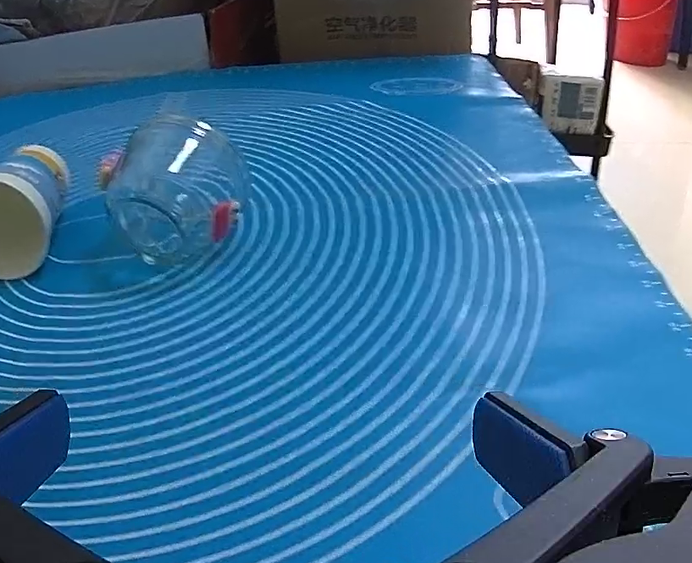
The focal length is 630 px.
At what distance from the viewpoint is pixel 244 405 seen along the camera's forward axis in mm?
277

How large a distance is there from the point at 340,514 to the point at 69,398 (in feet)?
0.47

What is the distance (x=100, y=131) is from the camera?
54.9 cm

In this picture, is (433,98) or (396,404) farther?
(433,98)

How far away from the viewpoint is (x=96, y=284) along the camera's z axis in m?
0.35

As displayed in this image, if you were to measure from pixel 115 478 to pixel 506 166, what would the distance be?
1.131ft

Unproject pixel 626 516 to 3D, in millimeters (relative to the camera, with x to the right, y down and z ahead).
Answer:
(45, 37, 88)

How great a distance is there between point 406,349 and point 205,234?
5.16 inches

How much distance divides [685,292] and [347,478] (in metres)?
1.02

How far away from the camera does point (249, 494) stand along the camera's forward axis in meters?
0.24

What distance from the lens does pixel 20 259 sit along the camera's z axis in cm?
35.4

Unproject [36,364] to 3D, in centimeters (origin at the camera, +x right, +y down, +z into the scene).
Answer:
(-15.9, 4.5, 30.0)

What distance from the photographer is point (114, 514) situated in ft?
0.75

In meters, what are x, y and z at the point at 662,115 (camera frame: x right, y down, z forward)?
(0.974, -0.485, 1.709)

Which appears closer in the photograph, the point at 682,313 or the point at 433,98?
the point at 682,313

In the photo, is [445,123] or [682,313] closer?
[682,313]

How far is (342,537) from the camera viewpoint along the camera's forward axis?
0.22 meters

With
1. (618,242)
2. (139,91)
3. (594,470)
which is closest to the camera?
(594,470)

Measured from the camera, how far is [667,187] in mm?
1362

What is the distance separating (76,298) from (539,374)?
25.6 cm

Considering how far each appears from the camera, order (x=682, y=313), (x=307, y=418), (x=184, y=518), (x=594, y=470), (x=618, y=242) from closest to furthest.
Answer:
1. (x=594, y=470)
2. (x=184, y=518)
3. (x=307, y=418)
4. (x=682, y=313)
5. (x=618, y=242)

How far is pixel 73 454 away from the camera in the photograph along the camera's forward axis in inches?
10.00

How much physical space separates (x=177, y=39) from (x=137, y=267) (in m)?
0.38
